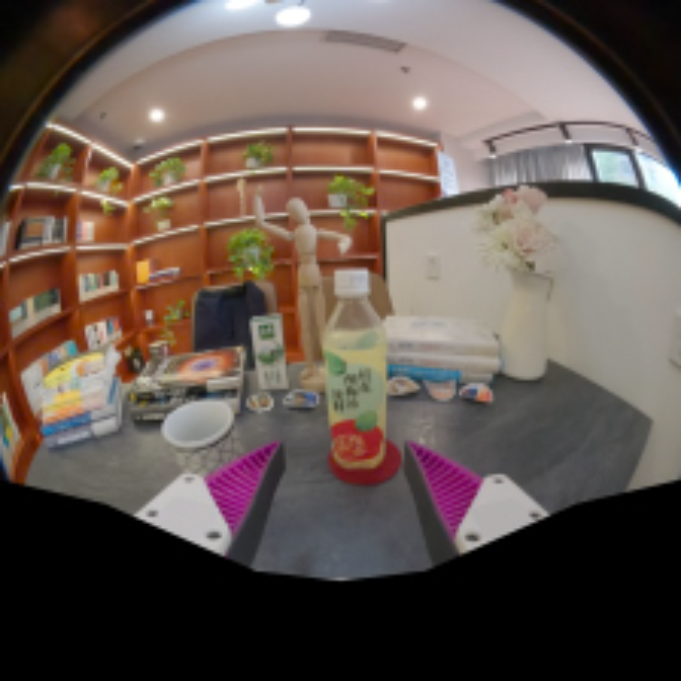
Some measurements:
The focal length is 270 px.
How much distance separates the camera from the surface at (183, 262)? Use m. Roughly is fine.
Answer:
2.12 m
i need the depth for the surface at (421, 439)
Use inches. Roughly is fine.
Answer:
13 in
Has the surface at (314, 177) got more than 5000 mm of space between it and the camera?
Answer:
no
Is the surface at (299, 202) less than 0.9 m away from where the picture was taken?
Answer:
yes
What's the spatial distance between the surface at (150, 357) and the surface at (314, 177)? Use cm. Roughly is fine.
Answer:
241 cm
